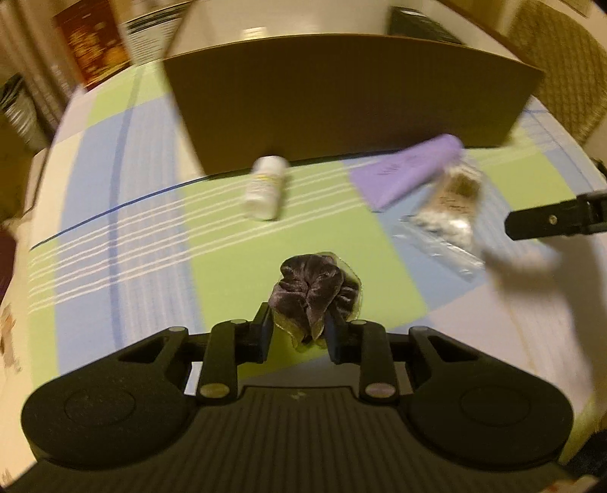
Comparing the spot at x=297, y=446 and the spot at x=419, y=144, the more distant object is the spot at x=419, y=144.
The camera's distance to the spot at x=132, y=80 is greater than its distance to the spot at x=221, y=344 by 0.25 m.
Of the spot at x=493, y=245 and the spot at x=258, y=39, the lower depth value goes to the spot at x=258, y=39.
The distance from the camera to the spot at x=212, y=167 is 0.23 m.
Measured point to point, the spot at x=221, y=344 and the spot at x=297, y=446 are 0.05 m apart.
